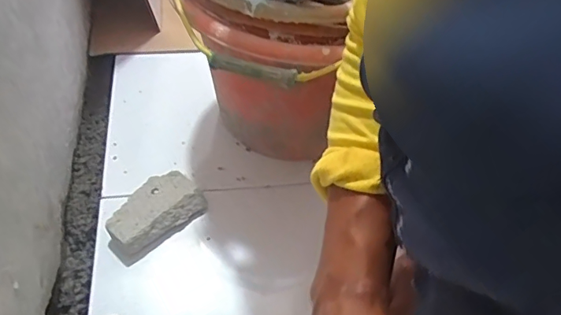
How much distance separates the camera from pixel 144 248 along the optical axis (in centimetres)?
50.6

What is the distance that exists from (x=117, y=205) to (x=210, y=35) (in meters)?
0.223

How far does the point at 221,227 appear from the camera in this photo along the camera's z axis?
1.762 ft

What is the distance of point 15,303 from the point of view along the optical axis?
392 mm

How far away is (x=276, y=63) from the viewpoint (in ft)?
1.405

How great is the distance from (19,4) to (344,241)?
360 millimetres

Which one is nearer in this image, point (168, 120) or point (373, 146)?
point (373, 146)

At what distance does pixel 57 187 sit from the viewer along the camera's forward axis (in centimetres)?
52.7

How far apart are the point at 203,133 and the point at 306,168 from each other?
14.0 centimetres

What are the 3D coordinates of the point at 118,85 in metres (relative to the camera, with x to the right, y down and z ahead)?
(-0.217, -0.097, 0.670)

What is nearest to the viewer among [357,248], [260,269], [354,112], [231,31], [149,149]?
[357,248]

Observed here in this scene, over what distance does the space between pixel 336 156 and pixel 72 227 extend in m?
0.352

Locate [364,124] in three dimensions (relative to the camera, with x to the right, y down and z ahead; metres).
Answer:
(0.060, -0.024, 0.356)

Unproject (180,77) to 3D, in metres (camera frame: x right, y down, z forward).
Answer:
(-0.142, -0.114, 0.714)

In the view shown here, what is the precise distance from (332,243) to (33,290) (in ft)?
0.884

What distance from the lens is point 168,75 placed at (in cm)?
71.3

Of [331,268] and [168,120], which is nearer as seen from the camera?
[331,268]

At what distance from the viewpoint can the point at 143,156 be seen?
602 mm

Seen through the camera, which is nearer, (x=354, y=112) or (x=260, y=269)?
(x=354, y=112)

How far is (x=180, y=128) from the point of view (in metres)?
0.641

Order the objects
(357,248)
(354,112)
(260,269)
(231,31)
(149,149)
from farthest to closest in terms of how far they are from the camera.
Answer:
(149,149) > (260,269) > (231,31) > (354,112) > (357,248)

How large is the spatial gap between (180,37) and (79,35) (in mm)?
141

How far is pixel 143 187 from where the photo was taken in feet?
1.762
